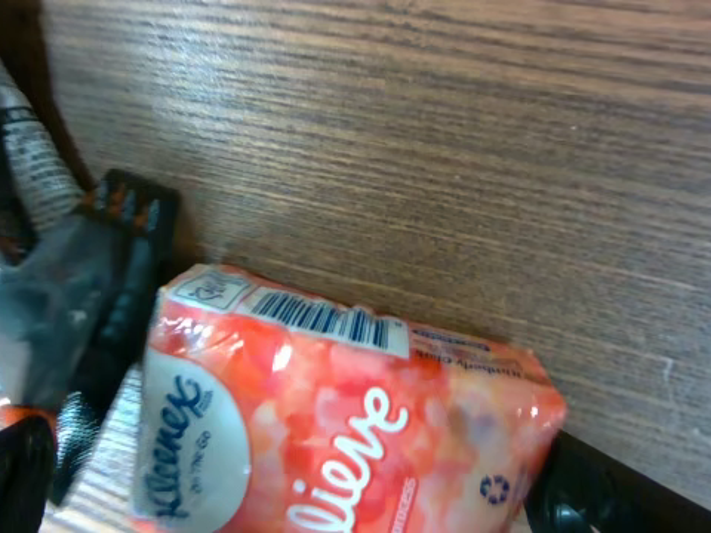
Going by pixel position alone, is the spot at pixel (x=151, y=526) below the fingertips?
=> yes
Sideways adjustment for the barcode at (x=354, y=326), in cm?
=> 1.3 to the right
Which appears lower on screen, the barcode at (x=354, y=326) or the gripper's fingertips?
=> the gripper's fingertips
